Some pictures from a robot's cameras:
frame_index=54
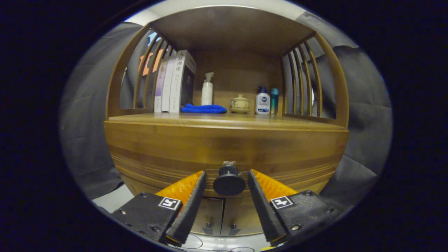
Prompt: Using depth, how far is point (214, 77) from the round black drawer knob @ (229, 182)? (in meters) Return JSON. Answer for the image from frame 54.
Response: {"estimate_m": 0.559}

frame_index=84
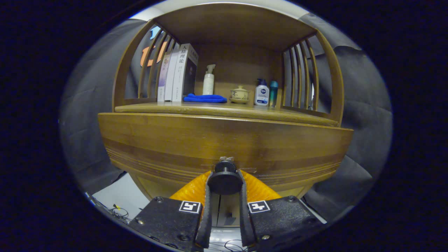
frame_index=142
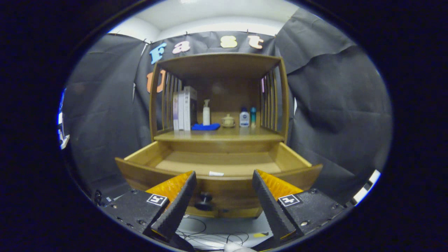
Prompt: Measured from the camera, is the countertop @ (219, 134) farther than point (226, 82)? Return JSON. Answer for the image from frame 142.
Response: {"estimate": false}

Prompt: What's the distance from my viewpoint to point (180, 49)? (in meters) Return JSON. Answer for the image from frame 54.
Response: {"estimate_m": 0.391}

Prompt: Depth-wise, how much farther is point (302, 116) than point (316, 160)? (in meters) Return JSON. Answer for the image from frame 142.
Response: {"estimate_m": 0.209}

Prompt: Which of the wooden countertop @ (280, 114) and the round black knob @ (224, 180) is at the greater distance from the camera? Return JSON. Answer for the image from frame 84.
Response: {"estimate": "wooden countertop"}

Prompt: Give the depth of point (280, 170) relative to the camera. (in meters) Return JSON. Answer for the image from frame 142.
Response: {"estimate_m": 0.345}

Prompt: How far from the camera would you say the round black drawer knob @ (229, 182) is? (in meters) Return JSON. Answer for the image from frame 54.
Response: {"estimate_m": 0.110}

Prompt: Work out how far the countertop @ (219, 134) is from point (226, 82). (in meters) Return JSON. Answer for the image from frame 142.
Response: {"estimate_m": 0.420}

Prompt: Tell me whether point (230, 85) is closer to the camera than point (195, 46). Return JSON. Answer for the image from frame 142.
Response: {"estimate": true}

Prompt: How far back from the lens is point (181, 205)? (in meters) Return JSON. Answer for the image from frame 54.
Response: {"estimate_m": 0.060}

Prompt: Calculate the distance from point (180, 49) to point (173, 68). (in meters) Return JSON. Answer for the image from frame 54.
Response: {"estimate_m": 0.195}

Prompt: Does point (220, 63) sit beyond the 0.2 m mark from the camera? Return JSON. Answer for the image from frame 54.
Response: {"estimate": true}

